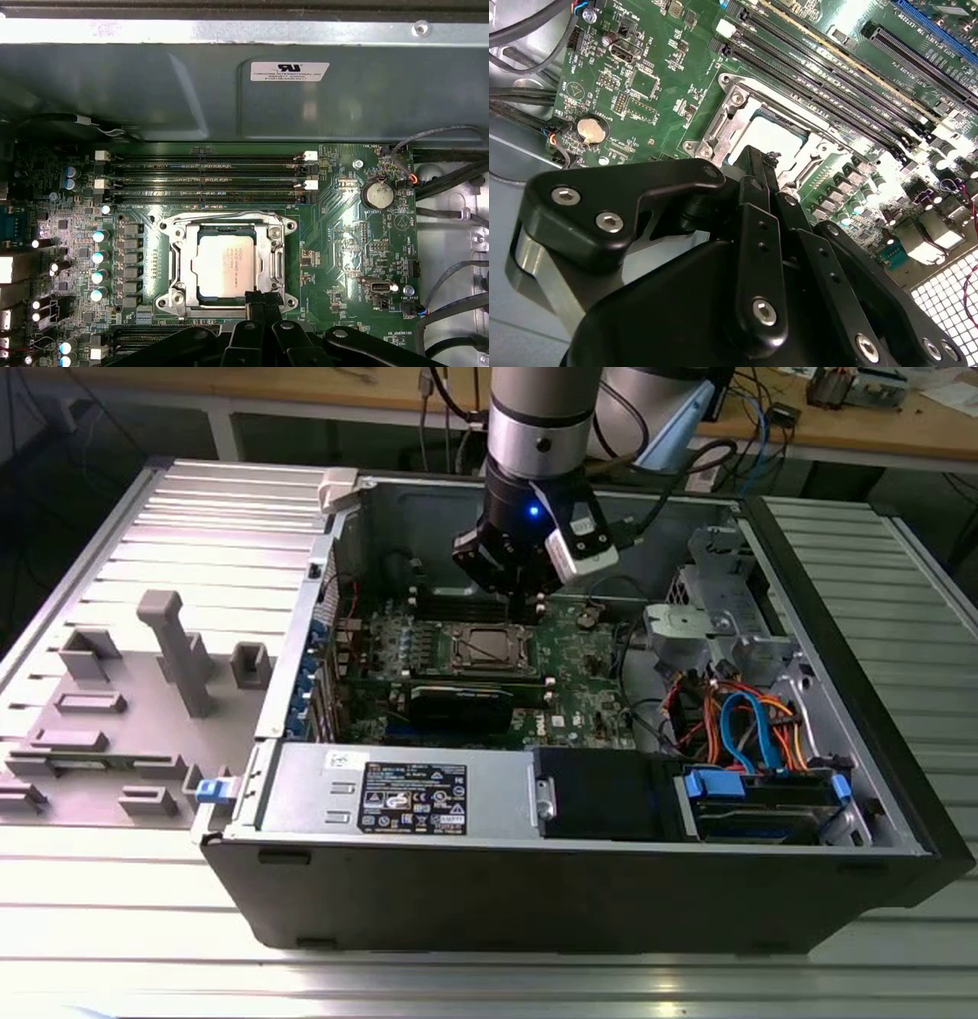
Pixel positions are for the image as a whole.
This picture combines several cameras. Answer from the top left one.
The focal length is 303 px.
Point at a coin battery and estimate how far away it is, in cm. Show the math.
Location: (377, 192)
Edges: (361, 194), (393, 194)
Size in pixels = 393 - 361 = 32 px
True size ≈ 2.3 cm
Distance from the camera = focal length * true size / size in pixels = 303 * 2.3 / 32 = 21.8 cm
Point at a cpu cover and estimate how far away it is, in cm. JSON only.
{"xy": [226, 227], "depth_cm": 22.2}
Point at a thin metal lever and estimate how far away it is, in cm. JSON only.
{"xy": [175, 269], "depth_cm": 21.6}
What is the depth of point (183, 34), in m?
0.08
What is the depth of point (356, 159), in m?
0.23
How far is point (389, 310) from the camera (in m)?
0.22
